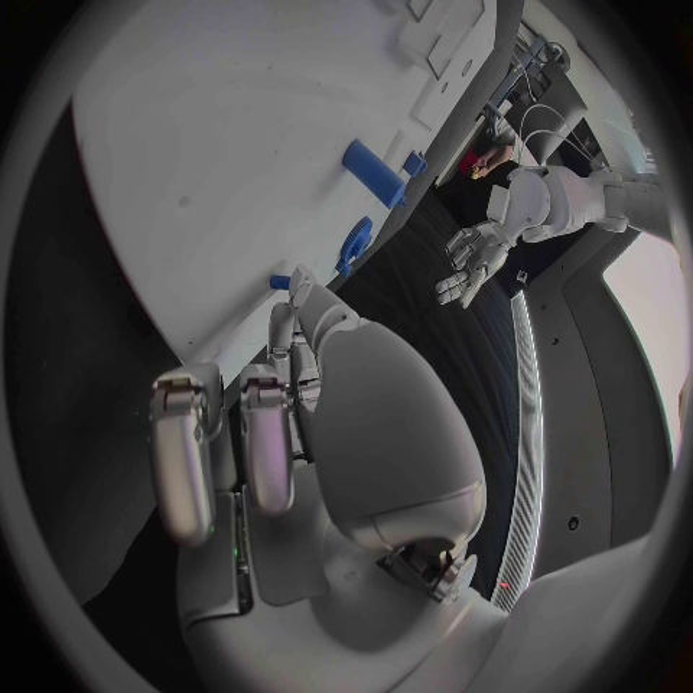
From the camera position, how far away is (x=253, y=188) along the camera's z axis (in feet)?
0.200

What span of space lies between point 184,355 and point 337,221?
144 mm

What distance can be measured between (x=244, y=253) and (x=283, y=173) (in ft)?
0.115

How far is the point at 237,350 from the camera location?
0.170m

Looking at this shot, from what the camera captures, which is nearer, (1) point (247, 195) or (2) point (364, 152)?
(1) point (247, 195)

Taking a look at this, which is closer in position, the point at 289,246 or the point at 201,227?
the point at 201,227

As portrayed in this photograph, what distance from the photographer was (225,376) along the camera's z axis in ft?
0.590

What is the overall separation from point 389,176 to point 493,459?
53.27 inches

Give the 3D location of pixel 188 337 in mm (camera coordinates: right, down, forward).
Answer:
(-77, -3, 79)

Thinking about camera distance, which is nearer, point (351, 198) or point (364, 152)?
point (364, 152)

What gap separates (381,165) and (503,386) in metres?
1.739

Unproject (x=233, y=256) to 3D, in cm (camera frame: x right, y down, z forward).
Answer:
(-5.0, -3.3, 7.7)

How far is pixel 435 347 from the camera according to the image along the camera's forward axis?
93.6cm

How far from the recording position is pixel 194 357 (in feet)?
0.302

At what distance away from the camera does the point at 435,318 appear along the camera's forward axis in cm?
103.6

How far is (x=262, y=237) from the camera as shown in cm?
8.6

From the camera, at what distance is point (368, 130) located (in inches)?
3.68

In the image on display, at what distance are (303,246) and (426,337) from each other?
0.918m

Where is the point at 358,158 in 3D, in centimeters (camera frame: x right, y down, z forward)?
(0.9, -8.5, 9.0)

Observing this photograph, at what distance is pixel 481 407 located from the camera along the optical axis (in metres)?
0.976

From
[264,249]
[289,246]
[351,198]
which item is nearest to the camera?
[264,249]

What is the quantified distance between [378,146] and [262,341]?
203mm

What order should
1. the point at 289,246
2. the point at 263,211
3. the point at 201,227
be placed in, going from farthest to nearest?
1. the point at 289,246
2. the point at 263,211
3. the point at 201,227
